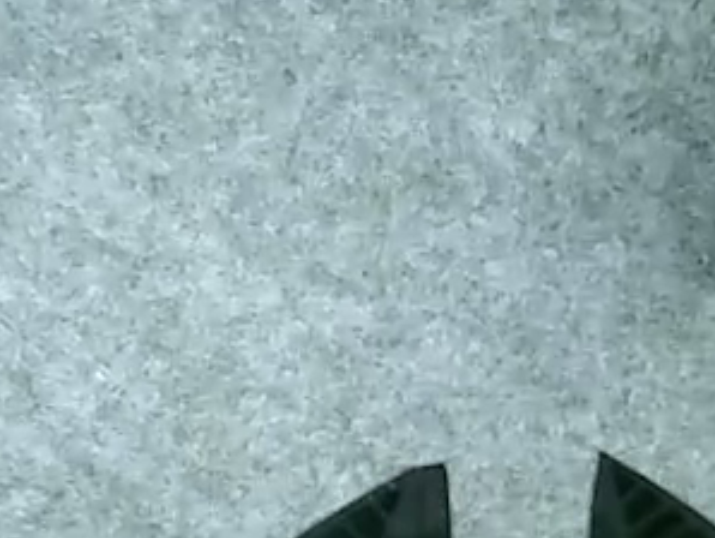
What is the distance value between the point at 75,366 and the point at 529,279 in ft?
0.281

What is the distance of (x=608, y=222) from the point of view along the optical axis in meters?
0.186

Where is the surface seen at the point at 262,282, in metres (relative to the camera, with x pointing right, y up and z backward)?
(-0.017, -0.002, -0.200)

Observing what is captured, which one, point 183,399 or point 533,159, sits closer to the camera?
point 533,159

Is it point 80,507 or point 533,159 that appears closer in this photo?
point 533,159

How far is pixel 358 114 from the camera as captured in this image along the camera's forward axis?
0.189 m

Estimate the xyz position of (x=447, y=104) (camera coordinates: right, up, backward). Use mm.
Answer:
(15, 28, -186)

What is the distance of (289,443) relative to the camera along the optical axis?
0.206 meters

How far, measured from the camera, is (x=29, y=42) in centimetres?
19.6

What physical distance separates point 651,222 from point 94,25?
0.101 m

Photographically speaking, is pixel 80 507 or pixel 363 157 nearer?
pixel 363 157

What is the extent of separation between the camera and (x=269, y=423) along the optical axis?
0.676 ft

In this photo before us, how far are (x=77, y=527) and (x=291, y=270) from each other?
0.068 metres

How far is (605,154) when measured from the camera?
18.3 centimetres

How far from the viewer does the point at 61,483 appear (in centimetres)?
21.6

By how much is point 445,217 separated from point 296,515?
6.5cm

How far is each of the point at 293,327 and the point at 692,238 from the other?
0.074 m

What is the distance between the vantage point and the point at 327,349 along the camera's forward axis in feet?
0.658

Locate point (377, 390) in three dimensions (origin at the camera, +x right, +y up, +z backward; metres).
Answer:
(0.004, -0.022, -0.201)

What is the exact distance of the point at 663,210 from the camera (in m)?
0.183

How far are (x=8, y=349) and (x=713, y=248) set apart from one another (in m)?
0.130
